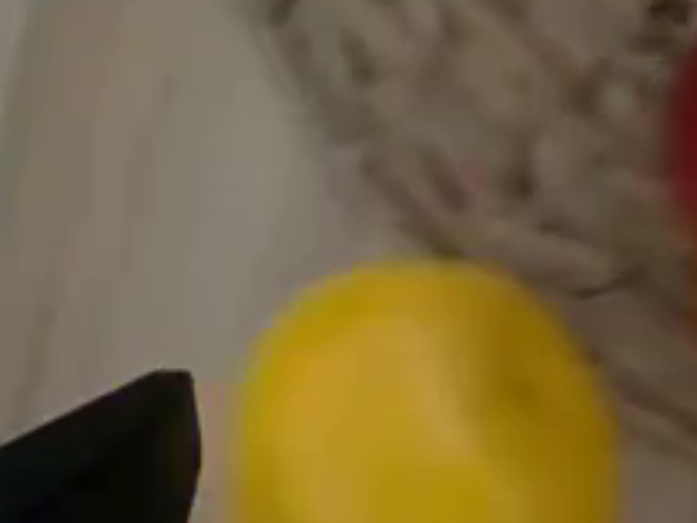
### If you measured from the camera, would the yellow lemon @ [417, 467] or point [326, 125] be closer? Answer in a sentence.
The yellow lemon @ [417, 467] is nearer.

### Camera-to-point [18, 326] range? Answer in a sentence.
Its depth is about 10.2 inches.

### Work out how far point [142, 326] is from the camera's viewpoint. Answer in a sentence.
Its depth is about 10.0 inches.

### Which of point [360, 129] or point [484, 511] is the shorter distance from the camera? Tell me briefly.
Point [484, 511], by the look of it.

### depth of point [346, 38]
Tell me briefly.
About 9.9 inches from the camera.

### How far does point [346, 51] lie from the point of view of this shot? Tell me briefly.
Looks like 9.9 inches.

